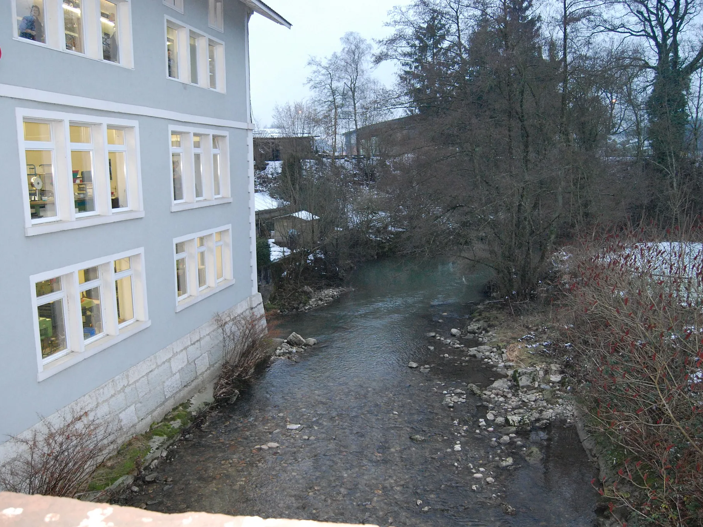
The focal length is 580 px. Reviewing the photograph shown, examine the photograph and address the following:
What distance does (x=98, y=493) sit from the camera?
8.63 meters

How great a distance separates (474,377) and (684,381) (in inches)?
290

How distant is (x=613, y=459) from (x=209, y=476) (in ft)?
21.2

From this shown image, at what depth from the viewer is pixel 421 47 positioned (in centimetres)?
2169

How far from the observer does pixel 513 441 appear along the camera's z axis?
35.4 feet

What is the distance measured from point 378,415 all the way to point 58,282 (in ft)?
21.9

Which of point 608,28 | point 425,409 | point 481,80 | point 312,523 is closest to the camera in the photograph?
point 312,523

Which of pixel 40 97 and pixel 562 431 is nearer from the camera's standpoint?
pixel 40 97

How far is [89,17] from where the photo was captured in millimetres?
9267

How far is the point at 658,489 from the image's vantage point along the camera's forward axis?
7318 mm

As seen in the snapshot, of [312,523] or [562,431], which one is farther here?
[562,431]

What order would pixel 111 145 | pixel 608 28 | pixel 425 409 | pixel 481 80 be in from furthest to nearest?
pixel 608 28
pixel 481 80
pixel 425 409
pixel 111 145

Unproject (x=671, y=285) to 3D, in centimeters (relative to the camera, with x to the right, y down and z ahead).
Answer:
(493, 34, 916)

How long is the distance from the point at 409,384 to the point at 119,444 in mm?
6711

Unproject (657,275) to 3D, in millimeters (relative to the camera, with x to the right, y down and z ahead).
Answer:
(5089, 199, 9873)

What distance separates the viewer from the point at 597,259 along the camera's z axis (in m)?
11.9

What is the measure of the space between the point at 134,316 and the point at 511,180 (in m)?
13.4

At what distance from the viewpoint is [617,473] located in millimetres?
8788

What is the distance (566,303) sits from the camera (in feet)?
44.8

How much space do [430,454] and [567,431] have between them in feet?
8.87

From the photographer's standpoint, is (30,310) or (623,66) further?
(623,66)

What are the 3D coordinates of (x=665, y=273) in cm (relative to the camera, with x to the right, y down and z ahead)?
(520, 17, 984)

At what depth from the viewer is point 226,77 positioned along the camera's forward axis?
46.4ft
